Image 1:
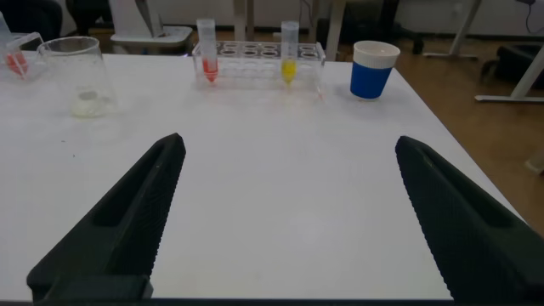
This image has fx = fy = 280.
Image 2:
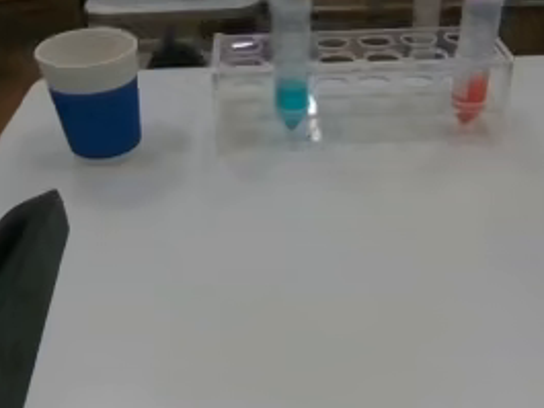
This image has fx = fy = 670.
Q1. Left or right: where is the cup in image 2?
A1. left

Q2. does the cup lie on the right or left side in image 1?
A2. right

